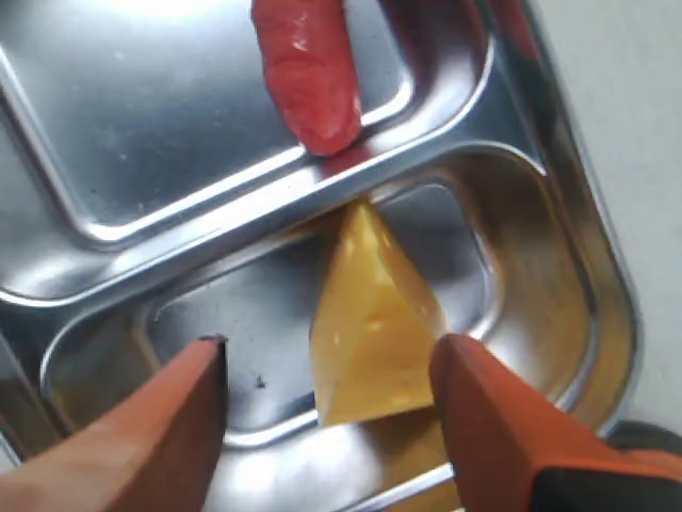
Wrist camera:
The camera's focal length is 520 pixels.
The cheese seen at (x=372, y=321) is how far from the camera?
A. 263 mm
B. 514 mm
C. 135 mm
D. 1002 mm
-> C. 135 mm
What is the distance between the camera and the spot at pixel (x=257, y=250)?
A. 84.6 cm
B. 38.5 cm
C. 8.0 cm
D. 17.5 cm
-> D. 17.5 cm
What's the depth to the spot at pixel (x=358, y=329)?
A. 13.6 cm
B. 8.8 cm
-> A. 13.6 cm
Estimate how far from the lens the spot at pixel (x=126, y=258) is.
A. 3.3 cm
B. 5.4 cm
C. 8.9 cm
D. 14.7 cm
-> D. 14.7 cm
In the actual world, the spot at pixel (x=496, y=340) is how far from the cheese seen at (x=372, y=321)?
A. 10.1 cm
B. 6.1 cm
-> B. 6.1 cm
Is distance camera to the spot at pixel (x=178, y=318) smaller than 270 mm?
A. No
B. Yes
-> B. Yes
